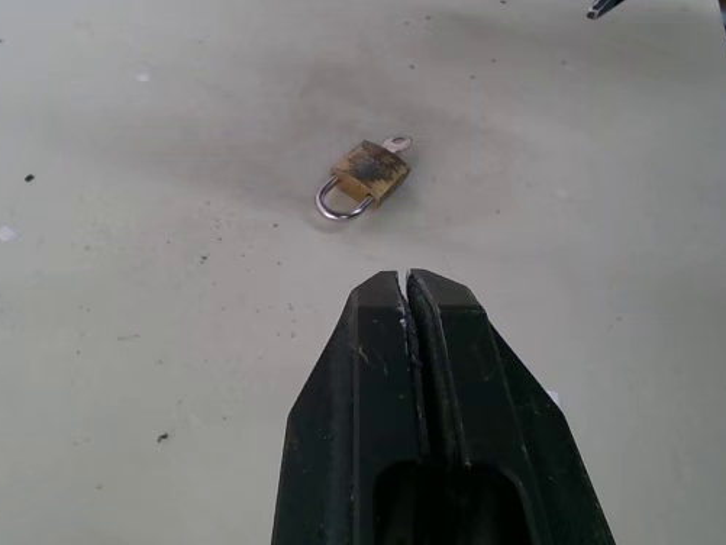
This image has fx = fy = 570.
Seen from the camera, the spot at (19, 342) lies at a depth of 16.5 cm.
The distance between the lens and the spot at (16, 467) is 14.7 cm.
The spot at (536, 173) is at a depth of 24.1 cm.
In camera coordinates, the spot at (107, 363) has a depth of 16.6 cm.
